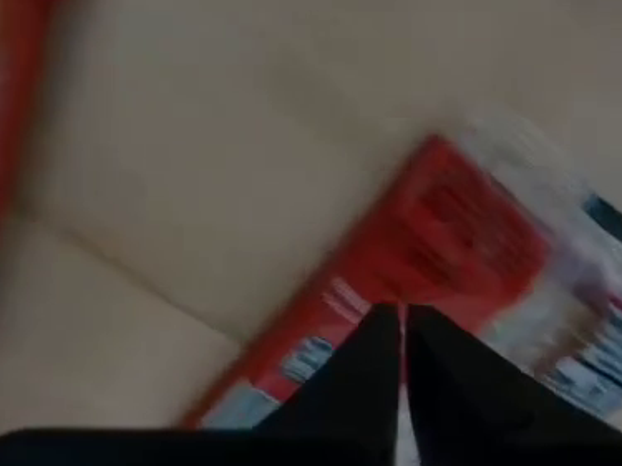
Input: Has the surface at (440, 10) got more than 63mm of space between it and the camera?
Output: Yes.
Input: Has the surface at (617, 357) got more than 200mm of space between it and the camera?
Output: No.
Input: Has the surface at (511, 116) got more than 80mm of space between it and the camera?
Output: Yes.
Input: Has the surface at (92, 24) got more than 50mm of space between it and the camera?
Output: Yes.
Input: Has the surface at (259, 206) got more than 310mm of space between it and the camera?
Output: No.
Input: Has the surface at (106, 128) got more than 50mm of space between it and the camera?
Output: Yes.
